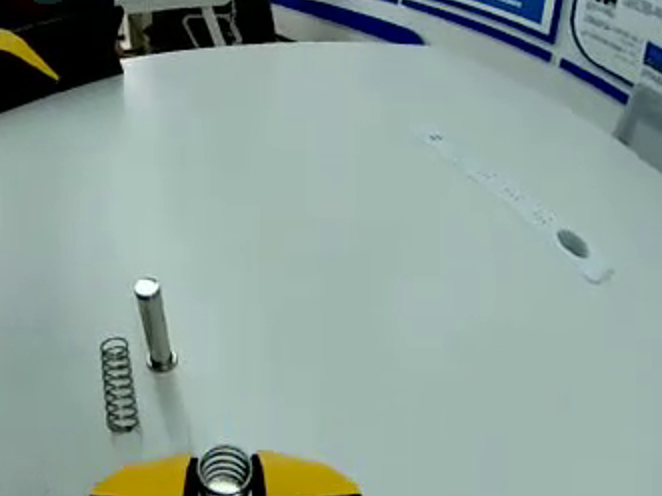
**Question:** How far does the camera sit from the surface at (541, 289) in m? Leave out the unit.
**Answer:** 0.314

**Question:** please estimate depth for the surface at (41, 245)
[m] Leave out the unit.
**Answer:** 0.257

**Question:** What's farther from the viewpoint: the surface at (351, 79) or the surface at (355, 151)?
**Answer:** surface at (351, 79)

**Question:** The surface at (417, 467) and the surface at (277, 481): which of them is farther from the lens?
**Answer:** surface at (417, 467)

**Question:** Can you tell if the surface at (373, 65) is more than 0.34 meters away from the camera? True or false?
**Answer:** True

